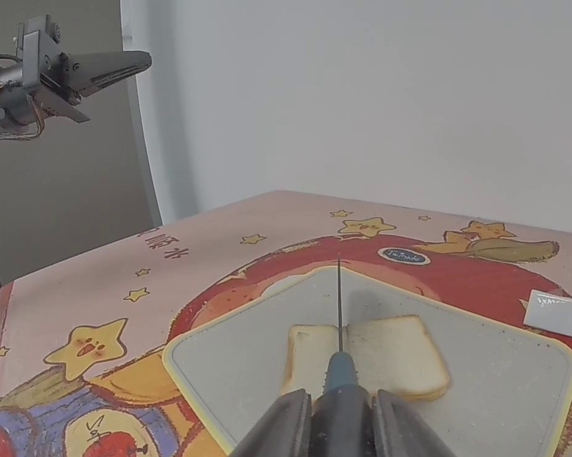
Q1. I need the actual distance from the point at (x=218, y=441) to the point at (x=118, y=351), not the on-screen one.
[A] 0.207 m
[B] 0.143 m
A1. B

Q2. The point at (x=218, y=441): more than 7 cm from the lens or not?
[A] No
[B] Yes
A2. B

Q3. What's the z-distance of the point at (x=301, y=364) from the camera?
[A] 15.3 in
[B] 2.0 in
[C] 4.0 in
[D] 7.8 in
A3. D

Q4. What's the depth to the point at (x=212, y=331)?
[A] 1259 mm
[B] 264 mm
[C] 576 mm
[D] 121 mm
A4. B

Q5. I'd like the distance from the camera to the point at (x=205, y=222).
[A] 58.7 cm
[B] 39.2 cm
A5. A

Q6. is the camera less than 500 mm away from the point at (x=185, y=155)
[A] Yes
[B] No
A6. B

